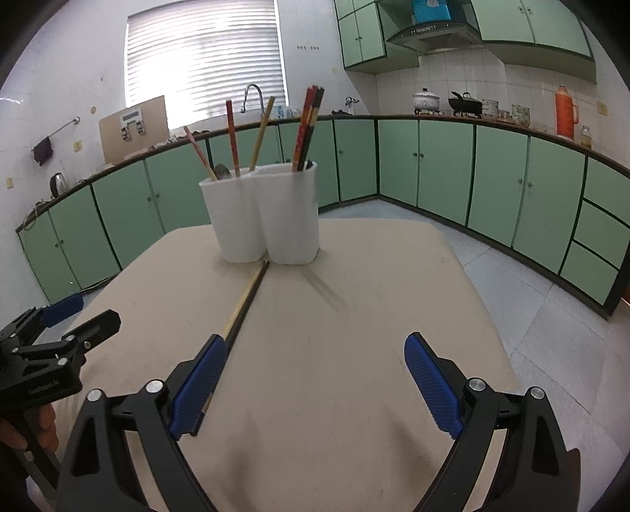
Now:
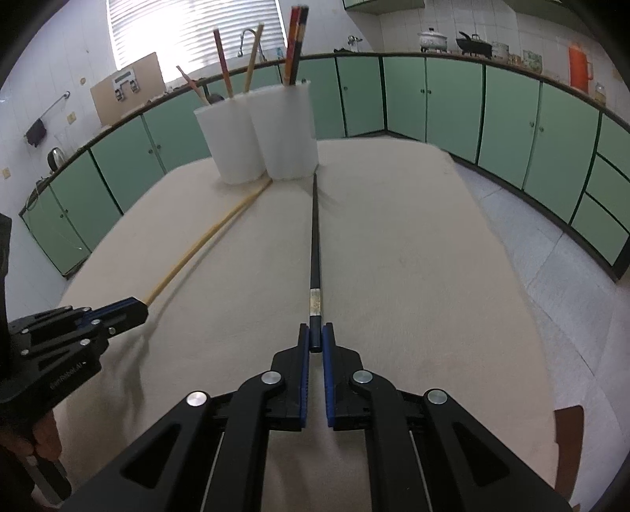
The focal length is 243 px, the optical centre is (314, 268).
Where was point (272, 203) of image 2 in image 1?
[274, 292]
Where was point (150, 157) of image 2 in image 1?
[148, 206]
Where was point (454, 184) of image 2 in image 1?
[451, 271]
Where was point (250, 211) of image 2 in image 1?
[252, 298]
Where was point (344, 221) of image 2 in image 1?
[347, 319]
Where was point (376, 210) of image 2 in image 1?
[377, 306]
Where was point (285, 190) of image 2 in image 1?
[287, 277]
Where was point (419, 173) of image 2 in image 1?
[417, 261]
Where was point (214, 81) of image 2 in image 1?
[216, 136]
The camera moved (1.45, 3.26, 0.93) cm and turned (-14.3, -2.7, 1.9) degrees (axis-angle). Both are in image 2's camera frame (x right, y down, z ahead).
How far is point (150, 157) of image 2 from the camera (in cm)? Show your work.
Match in image 1: (148, 206)
Lens distortion: too large to triangulate
Estimated depth ~ 118.7 cm
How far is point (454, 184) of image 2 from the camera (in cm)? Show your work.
Match in image 1: (451, 271)
Lens distortion: too large to triangulate
Estimated depth ~ 24.0 cm
